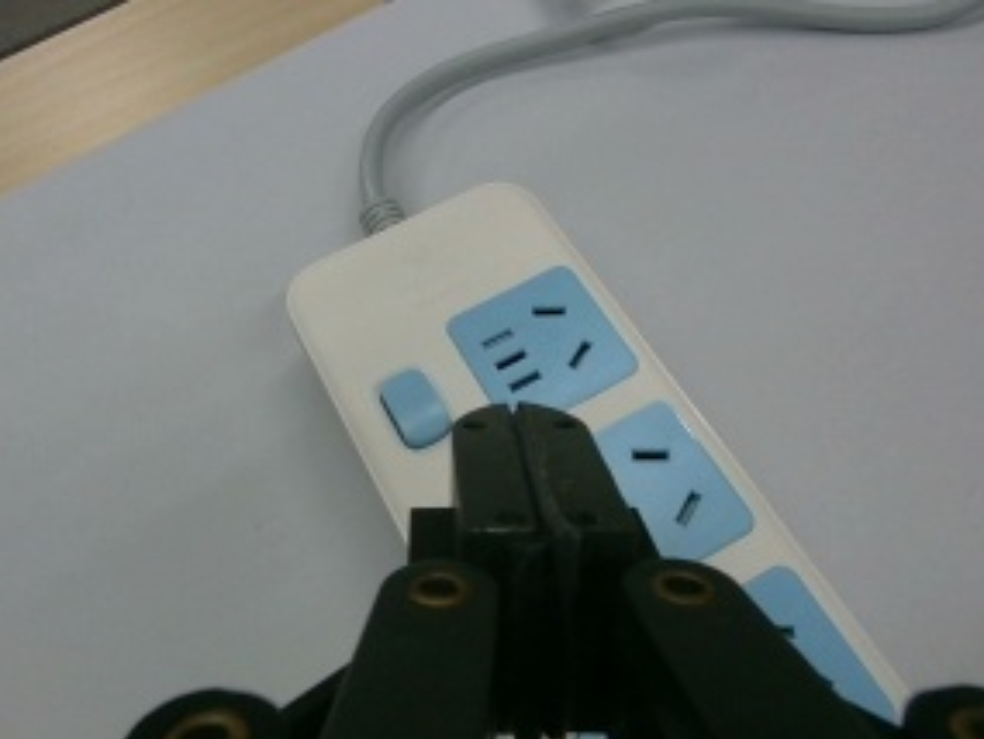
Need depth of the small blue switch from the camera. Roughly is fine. Roughly 7 inches
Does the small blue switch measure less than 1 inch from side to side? Yes
